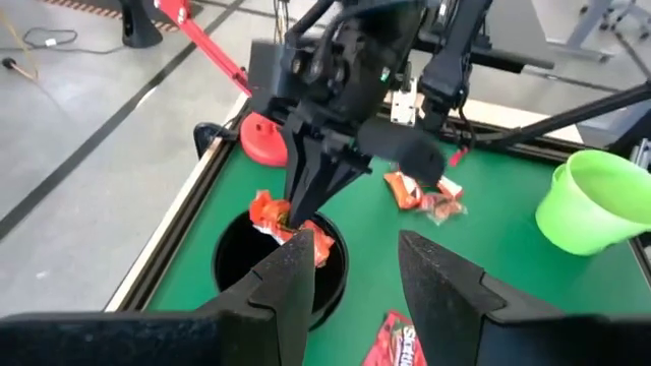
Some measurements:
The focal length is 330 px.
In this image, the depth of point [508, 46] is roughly 0.861 meters.
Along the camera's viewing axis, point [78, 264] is 1.278 meters out.
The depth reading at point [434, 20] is 0.789 meters.
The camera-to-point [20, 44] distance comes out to 2.127 meters.
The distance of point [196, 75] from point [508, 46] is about 1.901 meters.
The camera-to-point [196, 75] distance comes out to 2.161 meters.
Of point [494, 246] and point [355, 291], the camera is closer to point [355, 291].
